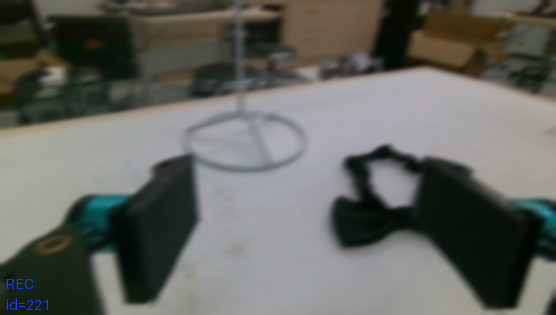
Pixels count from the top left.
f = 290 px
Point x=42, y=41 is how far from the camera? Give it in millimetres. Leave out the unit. 2133
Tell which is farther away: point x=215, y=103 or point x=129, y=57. point x=129, y=57
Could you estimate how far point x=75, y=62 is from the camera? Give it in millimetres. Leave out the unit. 2205
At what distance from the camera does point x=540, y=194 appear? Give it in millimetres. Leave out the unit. 267
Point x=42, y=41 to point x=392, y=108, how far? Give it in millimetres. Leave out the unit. 2708
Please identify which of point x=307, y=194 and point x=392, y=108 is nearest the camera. point x=307, y=194
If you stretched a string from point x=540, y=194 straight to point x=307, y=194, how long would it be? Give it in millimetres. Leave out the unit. 223
